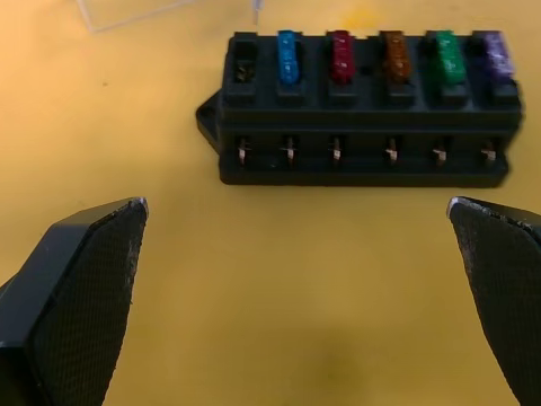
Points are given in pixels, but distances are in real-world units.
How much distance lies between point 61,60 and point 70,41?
0.47 inches

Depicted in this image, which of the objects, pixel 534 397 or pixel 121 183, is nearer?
pixel 534 397

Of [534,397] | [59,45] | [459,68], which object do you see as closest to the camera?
[534,397]

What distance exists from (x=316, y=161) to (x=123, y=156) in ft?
0.224

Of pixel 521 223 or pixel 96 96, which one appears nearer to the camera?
pixel 521 223

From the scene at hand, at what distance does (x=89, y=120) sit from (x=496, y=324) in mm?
146

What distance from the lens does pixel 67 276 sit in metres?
0.065

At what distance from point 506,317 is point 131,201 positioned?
76 mm

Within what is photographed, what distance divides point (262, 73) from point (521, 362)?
105 millimetres

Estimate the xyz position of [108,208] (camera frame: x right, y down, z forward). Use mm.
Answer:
(-33, 1, 90)

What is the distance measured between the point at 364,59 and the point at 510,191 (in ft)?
0.216

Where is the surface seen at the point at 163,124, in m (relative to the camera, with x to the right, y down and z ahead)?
(-0.040, -0.030, 0.165)

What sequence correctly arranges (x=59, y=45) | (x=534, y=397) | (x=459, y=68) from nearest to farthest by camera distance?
(x=534, y=397), (x=459, y=68), (x=59, y=45)

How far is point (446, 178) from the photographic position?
151 millimetres

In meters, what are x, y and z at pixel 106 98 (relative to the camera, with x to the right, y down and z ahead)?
(-0.065, -0.041, 0.170)

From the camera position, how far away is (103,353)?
2.99 inches

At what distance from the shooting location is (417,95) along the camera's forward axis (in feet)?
0.461

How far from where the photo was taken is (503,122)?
0.139 m

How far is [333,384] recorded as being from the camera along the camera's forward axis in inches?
4.13

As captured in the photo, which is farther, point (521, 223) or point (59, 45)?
point (59, 45)

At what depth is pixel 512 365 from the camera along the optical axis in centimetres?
8.1

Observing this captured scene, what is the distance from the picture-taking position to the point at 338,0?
0.193 meters

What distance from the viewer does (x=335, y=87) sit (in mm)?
138
